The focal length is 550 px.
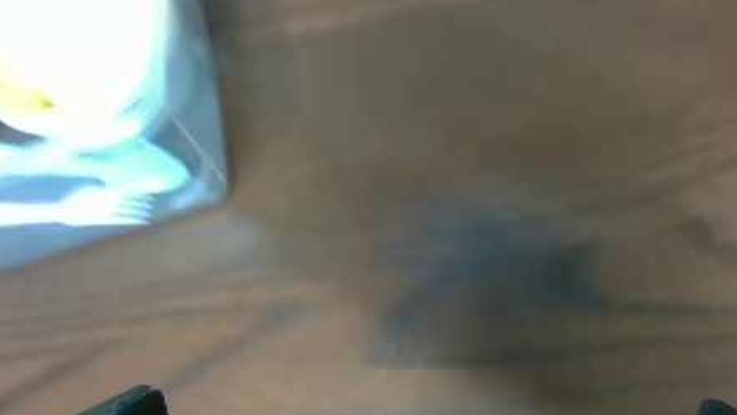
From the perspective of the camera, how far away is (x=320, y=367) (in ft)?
0.91

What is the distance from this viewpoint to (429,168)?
0.31 meters

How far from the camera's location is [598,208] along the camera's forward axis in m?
0.28

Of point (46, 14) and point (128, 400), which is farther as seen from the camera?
point (46, 14)

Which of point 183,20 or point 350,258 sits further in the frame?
point 183,20

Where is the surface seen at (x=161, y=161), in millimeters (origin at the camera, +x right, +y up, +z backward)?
(-100, 22, -278)

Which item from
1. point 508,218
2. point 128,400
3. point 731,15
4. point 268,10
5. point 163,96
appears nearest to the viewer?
point 128,400

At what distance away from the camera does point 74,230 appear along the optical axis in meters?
0.34

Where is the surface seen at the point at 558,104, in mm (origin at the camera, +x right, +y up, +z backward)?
(111, 60, -309)

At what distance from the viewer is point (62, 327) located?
1.037ft

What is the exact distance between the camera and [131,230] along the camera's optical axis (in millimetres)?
333

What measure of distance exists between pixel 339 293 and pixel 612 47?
0.22 metres

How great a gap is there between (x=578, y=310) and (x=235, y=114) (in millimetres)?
236

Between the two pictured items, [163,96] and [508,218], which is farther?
[508,218]

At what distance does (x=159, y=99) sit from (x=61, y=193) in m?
0.14

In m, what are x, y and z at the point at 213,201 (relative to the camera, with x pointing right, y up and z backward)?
(-0.089, 0.003, -0.327)

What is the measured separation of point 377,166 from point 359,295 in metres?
0.08

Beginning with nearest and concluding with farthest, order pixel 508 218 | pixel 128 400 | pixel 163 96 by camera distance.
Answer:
1. pixel 128 400
2. pixel 163 96
3. pixel 508 218

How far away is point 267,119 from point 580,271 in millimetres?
207

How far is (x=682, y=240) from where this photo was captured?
0.26 meters

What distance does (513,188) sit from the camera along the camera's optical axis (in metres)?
0.29

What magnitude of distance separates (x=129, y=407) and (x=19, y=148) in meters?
0.35

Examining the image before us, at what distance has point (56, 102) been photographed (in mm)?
309
